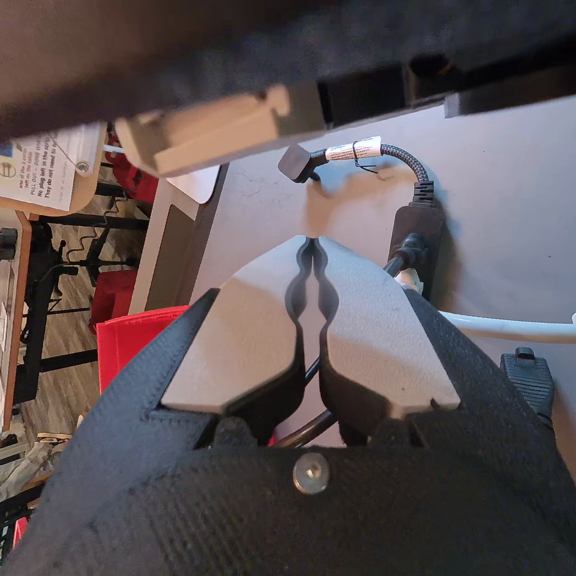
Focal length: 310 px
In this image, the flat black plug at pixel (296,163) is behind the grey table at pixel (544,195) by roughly 0.105 m.
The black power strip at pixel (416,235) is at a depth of 0.233 m.
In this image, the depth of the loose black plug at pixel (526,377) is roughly 0.200 m.
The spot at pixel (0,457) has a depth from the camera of 4.774 m.
